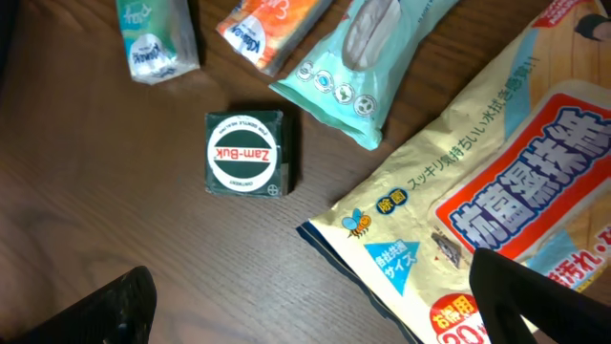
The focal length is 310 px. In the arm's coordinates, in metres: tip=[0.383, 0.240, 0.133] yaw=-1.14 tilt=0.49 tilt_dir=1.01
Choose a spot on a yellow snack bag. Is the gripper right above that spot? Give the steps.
Yellow snack bag: at (493, 182)
Going straight down, the gripper lands at: (348, 224)
Offset right in the picture ≈ 0.077 m
Offset up in the picture ≈ 0.028 m
Picture right, in the arm's axes = (cos(yaw), sin(yaw)) = (cos(-1.14), sin(-1.14)) = (0.418, -0.909)
Picture up, in the arm's axes = (-sin(yaw), cos(yaw)) = (0.909, 0.418)
Move = offset right * picture right + offset up * picture up = 0.077 * (0.418, -0.909) + 0.028 * (0.909, 0.418) = (0.058, -0.058) m
Target = tip + move = (0.383, 0.240) + (0.058, -0.058) = (0.441, 0.182) m
Length of the move = sqrt(0.058^2 + (-0.058)^2) = 0.082 m
Lined up (within 0.02 m)? 0.082 >= 0.02, so no
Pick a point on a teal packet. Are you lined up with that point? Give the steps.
Teal packet: at (158, 33)
Going straight down, the gripper lands at: (348, 224)
Offset right in the picture ≈ -0.144 m
Offset up in the picture ≈ 0.133 m
Picture right, in the arm's axes = (cos(yaw), sin(yaw)) = (cos(-1.14), sin(-1.14)) = (0.418, -0.909)
Picture up, in the arm's axes = (-sin(yaw), cos(yaw)) = (0.909, 0.418)
Move = offset right * picture right + offset up * picture up = -0.144 * (0.418, -0.909) + 0.133 * (0.909, 0.418) = (0.061, 0.186) m
Target = tip + move = (0.383, 0.240) + (0.061, 0.186) = (0.444, 0.426) m
Length of the move = sqrt(0.061^2 + 0.186^2) = 0.196 m
Lined up (within 0.02 m)? 0.196 >= 0.02, so no
